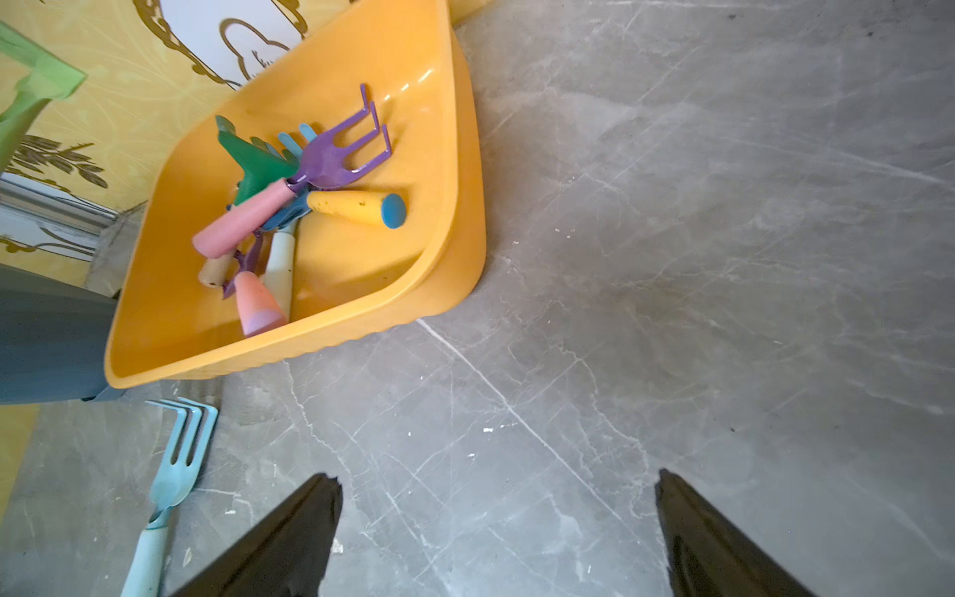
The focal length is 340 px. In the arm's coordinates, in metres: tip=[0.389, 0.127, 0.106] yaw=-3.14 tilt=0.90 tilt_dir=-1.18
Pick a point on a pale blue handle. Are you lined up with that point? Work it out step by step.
Pale blue handle: at (144, 575)
Spot straight below the gripper: (565, 465)
Offset right in the image ≈ -0.355 m
Offset up in the image ≈ -0.092 m
Image right, in the arm's axes = (cos(yaw), sin(yaw)) = (cos(-3.14), sin(-3.14)) = (-1.000, -0.002)
Image up, in the arm's axes = (-sin(yaw), cos(yaw)) = (0.002, -1.000)
Move = offset right × image right + offset up × image up = -0.355 × (-1.000, -0.002) + (-0.092) × (0.002, -1.000) = (0.355, 0.093) m
Target = tip + move = (0.389, 0.127) + (0.355, 0.093) = (0.744, 0.220) m
Length of the move = √(0.355² + 0.093²) = 0.367 m
Lined up (within 0.02 m)? 0.367 ≥ 0.02, so no
